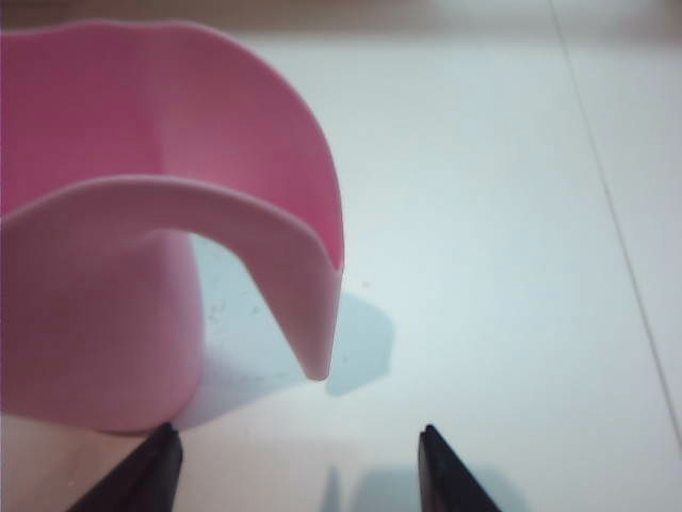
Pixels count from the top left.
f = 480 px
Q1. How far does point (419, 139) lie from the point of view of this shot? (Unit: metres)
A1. 0.41 m.

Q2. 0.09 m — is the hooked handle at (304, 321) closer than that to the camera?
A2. Nope.

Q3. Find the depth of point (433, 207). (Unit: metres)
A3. 0.36 m.

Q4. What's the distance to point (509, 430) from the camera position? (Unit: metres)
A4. 0.27 m.

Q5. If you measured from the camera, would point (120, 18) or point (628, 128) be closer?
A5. Point (628, 128).

